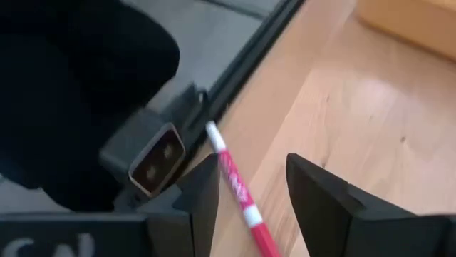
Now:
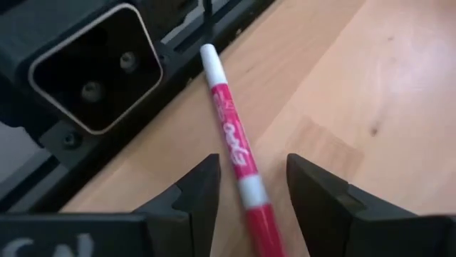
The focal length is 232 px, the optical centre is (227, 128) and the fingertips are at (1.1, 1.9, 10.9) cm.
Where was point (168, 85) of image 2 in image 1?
[187, 156]
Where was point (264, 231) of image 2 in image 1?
[262, 240]
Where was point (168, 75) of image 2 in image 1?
[186, 150]
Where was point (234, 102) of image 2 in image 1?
[233, 160]
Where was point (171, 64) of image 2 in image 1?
[187, 142]
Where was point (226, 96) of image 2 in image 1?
[228, 157]
